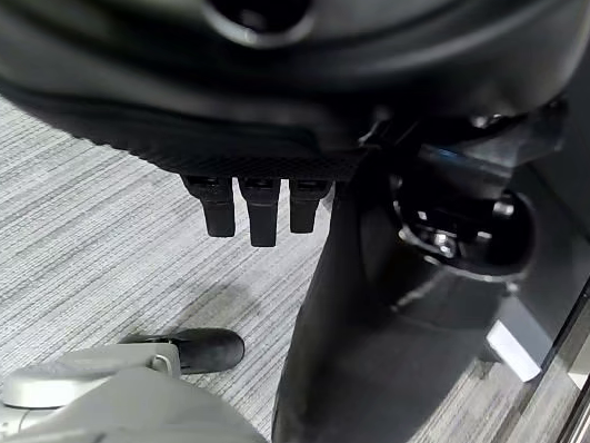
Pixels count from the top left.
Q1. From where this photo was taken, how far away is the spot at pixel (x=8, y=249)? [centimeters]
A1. 53.9

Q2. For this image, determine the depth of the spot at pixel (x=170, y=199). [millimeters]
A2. 624

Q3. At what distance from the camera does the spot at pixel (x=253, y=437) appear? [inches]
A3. 6.8

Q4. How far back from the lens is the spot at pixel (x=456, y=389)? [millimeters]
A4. 682

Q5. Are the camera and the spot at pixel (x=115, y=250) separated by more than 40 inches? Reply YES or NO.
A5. NO.

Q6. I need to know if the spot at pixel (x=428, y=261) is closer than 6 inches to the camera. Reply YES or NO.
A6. YES.

